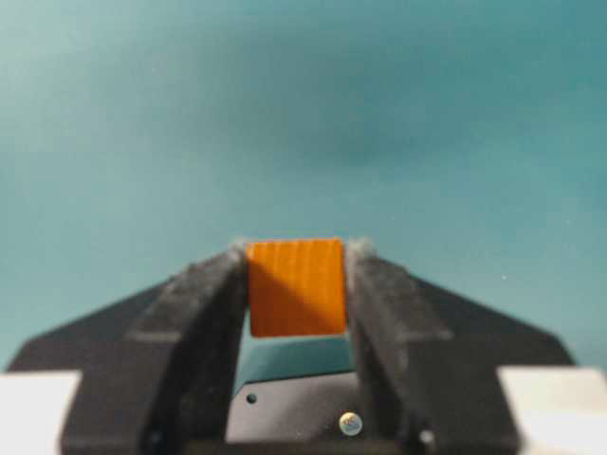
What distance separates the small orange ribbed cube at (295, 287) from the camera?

approx. 14.7 cm

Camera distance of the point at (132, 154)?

approx. 31.6 cm

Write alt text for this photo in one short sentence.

A robot gripper with dark fingers has an orange cube between its tips above a plain teal surface.

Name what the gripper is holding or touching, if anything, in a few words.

an orange cube

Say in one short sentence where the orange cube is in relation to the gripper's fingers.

The orange cube is between the two dark gripper fingers.

